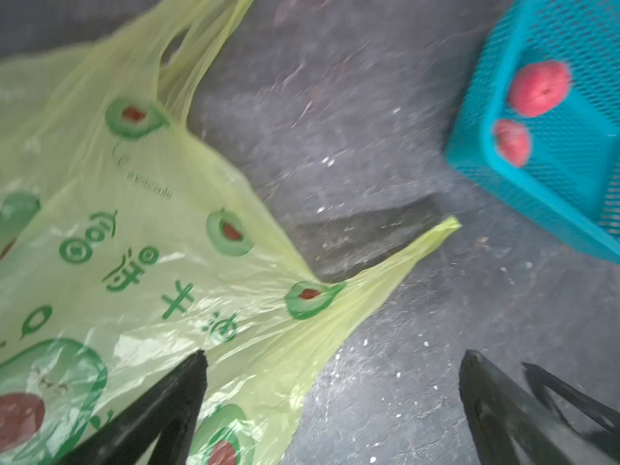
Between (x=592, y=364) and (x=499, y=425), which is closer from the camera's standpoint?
(x=499, y=425)

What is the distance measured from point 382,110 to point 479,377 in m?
0.295

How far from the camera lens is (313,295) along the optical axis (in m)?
0.239

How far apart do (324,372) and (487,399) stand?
0.832 ft

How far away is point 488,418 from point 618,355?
23.06 inches

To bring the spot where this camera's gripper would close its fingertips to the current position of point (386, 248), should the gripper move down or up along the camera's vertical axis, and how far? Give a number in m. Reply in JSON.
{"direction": "up", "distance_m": 0.030}

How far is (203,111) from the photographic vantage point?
0.273m

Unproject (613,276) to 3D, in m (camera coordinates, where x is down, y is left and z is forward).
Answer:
(0.070, -0.508, 0.390)

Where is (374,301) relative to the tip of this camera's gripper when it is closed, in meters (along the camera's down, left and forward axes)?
(0.018, -0.057, 0.165)

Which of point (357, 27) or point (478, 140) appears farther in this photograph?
point (357, 27)

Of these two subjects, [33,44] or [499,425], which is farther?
[33,44]

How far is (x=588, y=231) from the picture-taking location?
24.9 centimetres

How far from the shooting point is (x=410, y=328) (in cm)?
32.3

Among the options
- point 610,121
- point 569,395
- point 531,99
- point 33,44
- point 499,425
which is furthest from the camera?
point 610,121

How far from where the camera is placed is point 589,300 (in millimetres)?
382

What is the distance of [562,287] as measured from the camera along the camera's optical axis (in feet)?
1.215

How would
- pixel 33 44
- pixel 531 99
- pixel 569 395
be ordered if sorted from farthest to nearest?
pixel 531 99 → pixel 33 44 → pixel 569 395

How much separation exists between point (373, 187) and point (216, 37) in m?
0.225

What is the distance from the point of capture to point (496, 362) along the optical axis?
350 mm

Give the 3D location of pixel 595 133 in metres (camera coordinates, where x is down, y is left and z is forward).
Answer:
(-0.149, -0.463, 0.373)

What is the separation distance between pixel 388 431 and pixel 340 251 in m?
0.219

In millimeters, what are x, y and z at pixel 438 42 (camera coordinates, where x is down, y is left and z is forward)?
(-234, -170, 319)

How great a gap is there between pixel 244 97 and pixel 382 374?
34.0cm

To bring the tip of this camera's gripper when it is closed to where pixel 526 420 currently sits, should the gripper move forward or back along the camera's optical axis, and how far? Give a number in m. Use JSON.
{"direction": "back", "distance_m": 0.033}

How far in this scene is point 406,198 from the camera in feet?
1.039

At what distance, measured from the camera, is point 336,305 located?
0.242 meters

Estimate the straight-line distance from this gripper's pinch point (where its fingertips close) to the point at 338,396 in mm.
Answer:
251
